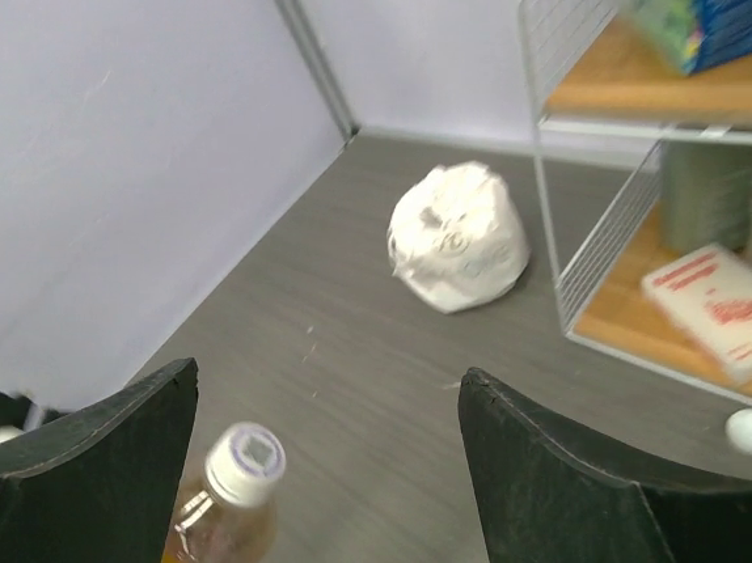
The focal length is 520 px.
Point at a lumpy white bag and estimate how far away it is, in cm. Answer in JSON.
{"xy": [459, 252], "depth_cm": 49.3}
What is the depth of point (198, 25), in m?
0.71
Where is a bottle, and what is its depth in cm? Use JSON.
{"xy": [220, 536], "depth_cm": 22.0}
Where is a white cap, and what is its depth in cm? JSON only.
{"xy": [246, 461], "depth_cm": 21.3}
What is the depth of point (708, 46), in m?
0.26
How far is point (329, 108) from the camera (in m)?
0.90
